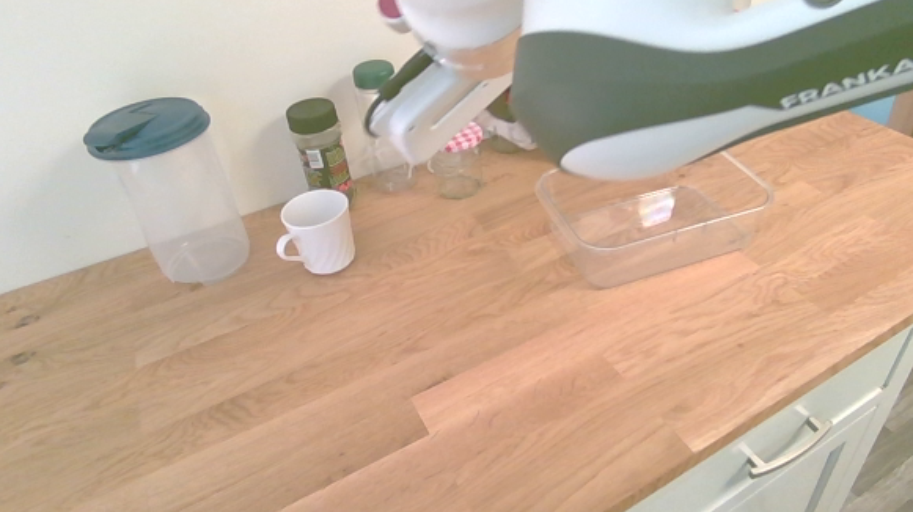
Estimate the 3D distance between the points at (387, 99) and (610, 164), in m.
0.180
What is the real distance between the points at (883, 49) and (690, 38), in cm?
6.3
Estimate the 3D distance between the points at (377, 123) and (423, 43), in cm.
6.7
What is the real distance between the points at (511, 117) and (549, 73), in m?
0.297
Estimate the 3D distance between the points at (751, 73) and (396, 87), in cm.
23.2
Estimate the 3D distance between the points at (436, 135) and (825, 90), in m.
0.278
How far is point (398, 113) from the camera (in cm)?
40.5
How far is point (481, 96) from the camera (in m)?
0.450
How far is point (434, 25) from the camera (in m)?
0.335
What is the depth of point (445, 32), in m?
0.338
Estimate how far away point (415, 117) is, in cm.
40.4
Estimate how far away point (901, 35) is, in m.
0.196
